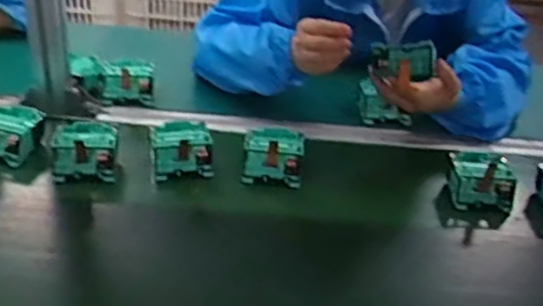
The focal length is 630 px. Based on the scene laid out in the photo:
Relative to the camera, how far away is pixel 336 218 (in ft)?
2.425

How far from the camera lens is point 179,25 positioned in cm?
167.7

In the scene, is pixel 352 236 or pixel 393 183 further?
pixel 393 183

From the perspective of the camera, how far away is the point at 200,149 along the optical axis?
0.767 meters

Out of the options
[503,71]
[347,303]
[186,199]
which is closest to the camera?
[347,303]

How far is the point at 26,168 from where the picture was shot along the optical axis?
30.50 inches

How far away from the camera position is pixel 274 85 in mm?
876

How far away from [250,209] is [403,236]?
179 mm

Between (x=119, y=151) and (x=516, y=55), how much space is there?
591 millimetres

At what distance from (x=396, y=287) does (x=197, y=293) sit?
0.221m

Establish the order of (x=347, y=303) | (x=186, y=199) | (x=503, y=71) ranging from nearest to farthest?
(x=347, y=303), (x=186, y=199), (x=503, y=71)

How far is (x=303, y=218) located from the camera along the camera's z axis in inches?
28.83

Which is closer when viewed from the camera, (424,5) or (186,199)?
(186,199)

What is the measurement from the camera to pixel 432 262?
693 millimetres

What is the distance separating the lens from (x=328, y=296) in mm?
694

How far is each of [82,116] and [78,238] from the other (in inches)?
8.57

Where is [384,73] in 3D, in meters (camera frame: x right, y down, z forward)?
(0.138, -0.097, 0.768)

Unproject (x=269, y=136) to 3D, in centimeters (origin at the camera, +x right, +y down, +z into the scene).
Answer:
(-0.3, -2.1, 77.7)

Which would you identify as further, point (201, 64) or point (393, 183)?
point (201, 64)

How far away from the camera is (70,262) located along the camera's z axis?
27.97 inches

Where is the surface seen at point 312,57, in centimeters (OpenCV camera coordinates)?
(5.2, -12.0, 79.2)

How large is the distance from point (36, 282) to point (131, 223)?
4.84 inches

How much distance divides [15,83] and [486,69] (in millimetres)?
738
